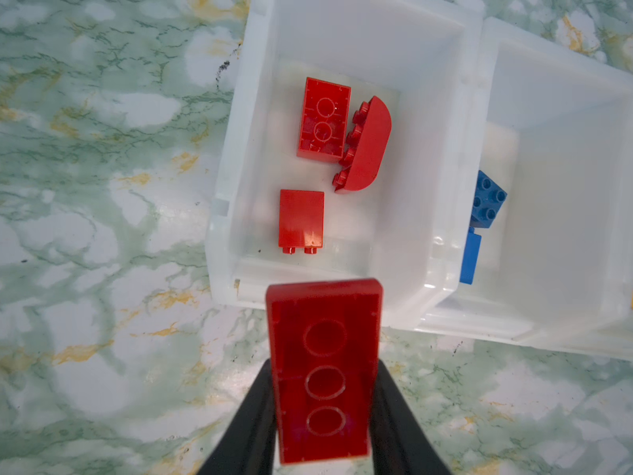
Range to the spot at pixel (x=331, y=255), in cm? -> 21.2 cm
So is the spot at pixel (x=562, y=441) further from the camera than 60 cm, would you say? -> No
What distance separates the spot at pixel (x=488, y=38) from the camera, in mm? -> 137 mm
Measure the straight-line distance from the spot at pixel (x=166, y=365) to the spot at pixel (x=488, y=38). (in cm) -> 28.2 cm
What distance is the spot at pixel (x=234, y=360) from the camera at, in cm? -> 20.7 cm
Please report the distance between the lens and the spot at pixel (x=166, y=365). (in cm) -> 19.9 cm
